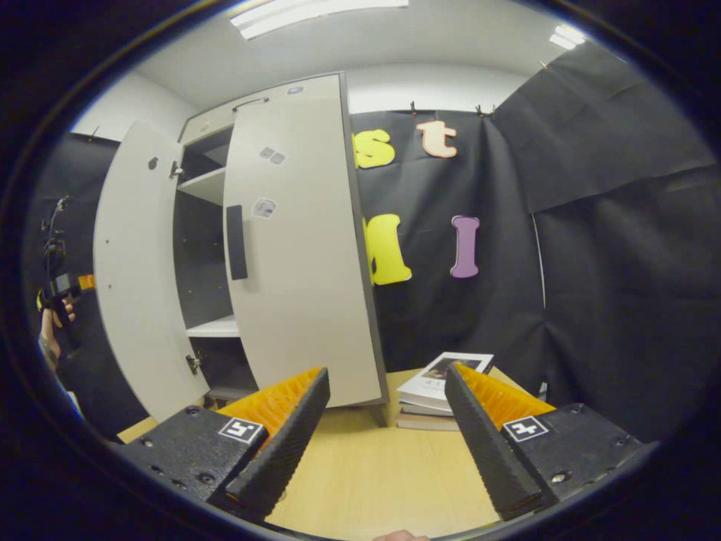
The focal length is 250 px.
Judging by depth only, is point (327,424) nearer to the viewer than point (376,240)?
yes
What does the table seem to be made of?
Light wood
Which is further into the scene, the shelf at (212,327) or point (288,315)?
the shelf at (212,327)
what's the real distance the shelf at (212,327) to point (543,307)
49.3 in
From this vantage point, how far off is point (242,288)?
16.3 in
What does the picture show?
A gripper's open jaws face a pale cabinet with one door open, beside a stack of books and a dark backdrop with colourful letters.
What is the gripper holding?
Nothing
